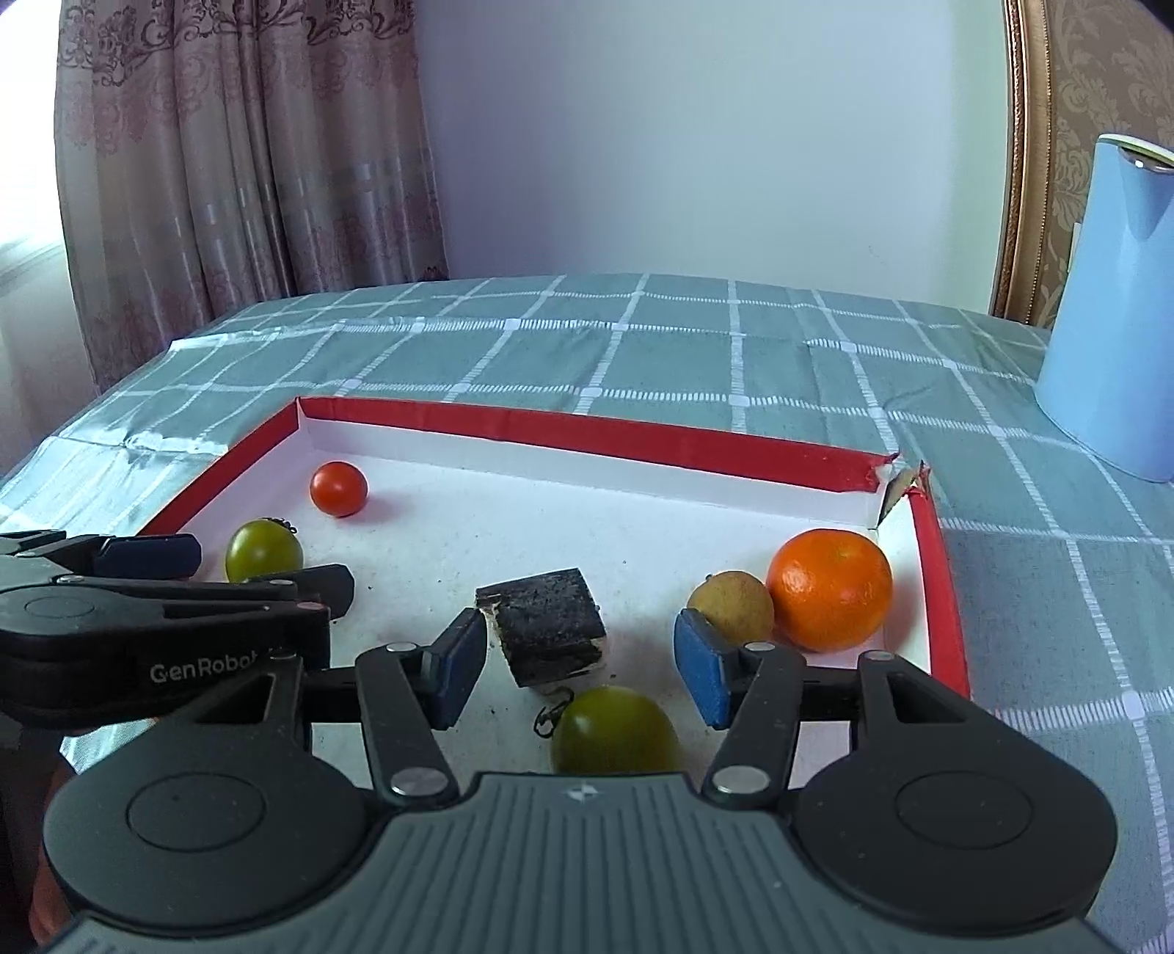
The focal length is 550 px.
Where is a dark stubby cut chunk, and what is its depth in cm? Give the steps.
Position in the image: (548, 621)
Endpoints: (527, 577), (561, 680)
Span in the image = √((561 - 527)² + (680 - 577)²) = 108 px
Real span ≈ 2.9 cm
Distance = focal length × real span / span in the image = 550 × 2.9 / 108 = 14.8 cm
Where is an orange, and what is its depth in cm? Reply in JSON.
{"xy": [829, 581], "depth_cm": 16.1}
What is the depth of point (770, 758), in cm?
6.0
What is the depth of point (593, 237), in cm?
108.0
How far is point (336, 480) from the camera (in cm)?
23.7
